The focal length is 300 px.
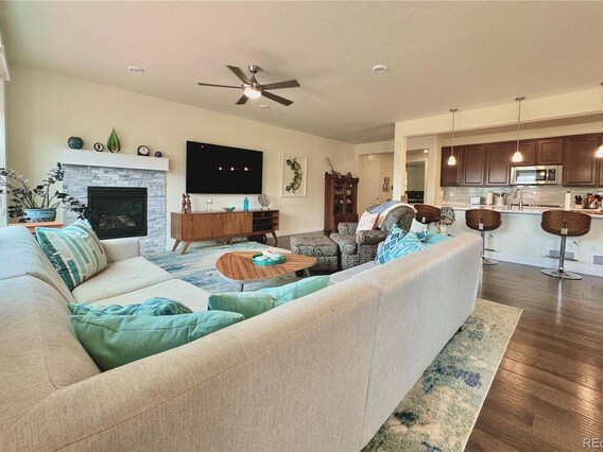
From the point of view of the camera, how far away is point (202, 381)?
597mm

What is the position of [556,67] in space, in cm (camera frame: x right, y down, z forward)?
(286, -177, 323)

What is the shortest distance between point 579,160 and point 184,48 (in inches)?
250

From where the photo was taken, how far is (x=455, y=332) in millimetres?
2323

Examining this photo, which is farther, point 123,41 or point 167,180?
point 167,180

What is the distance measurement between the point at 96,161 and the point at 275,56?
305 cm

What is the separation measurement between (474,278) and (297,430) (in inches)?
82.3

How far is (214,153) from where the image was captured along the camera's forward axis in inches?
228

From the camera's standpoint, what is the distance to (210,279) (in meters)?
3.65

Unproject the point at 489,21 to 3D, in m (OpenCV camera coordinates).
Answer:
(1.61, -1.74, 2.48)

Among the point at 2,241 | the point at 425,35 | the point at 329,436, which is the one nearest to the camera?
the point at 329,436

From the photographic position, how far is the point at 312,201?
7.91 m

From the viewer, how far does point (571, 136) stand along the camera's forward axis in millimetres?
5061

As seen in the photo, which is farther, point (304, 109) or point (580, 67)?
point (304, 109)

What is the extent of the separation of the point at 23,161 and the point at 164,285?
3.49 metres

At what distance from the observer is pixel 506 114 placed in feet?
15.0

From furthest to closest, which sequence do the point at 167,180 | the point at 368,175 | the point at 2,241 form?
the point at 368,175 → the point at 167,180 → the point at 2,241

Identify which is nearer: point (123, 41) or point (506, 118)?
point (123, 41)

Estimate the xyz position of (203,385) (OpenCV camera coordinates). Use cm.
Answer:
(-19, 32, 60)

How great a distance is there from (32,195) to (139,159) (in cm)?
139

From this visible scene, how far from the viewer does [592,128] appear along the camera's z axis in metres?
4.95

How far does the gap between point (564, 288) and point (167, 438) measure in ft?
14.8

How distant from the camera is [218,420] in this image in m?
0.63
